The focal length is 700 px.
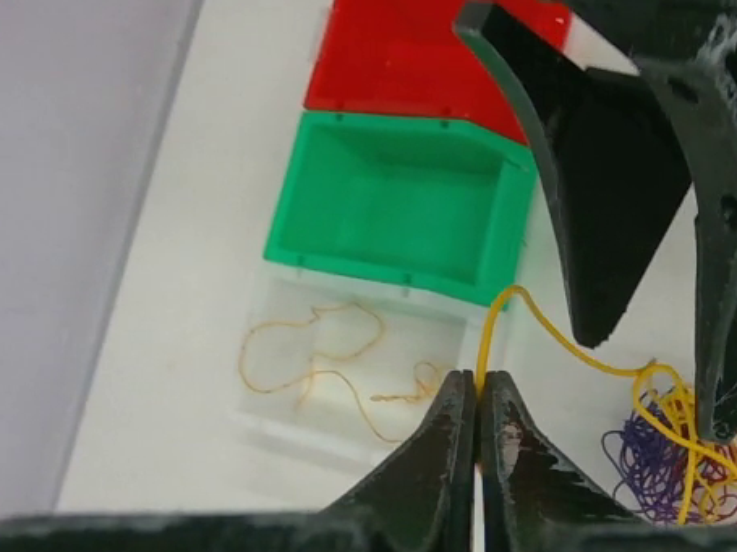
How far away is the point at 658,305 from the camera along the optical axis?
466mm

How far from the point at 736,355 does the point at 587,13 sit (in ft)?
0.313

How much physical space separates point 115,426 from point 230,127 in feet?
0.972

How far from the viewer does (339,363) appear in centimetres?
57.9

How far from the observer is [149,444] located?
655 millimetres

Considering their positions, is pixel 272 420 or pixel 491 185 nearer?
pixel 491 185

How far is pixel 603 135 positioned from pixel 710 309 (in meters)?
0.071

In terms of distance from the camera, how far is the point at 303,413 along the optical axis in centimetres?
58.5

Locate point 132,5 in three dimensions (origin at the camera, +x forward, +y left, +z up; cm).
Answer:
(73.0, 22.4, 26.1)

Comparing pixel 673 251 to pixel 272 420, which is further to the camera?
pixel 272 420

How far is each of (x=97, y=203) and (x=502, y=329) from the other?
0.426 meters

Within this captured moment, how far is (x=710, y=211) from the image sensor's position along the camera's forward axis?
6.16 inches

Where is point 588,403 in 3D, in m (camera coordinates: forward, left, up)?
(0.476, -0.156, -0.091)

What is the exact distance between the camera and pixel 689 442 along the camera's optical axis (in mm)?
403

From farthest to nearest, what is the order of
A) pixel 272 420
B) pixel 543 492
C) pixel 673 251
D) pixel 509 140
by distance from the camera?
pixel 272 420 → pixel 509 140 → pixel 673 251 → pixel 543 492

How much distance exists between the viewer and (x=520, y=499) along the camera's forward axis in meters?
0.077

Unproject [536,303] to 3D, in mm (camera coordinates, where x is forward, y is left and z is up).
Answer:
(510, -126, -21)

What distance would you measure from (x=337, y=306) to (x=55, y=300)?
0.925 ft

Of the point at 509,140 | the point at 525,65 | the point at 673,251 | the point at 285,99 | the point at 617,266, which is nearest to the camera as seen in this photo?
the point at 525,65

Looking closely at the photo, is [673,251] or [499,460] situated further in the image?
[673,251]

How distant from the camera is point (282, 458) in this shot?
586 millimetres

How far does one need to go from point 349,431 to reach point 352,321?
0.088 meters

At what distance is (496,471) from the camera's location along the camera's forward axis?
87 millimetres
